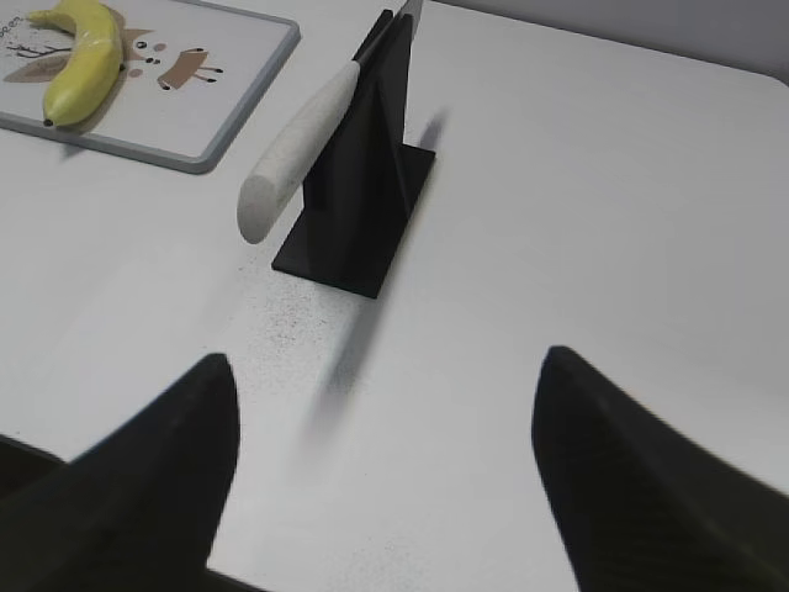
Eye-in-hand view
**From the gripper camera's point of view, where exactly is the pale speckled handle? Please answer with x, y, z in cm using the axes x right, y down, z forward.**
(-5.0, -5.2, 27.9)

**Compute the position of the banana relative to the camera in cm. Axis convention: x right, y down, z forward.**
(-25.0, -14.0, 47.5)

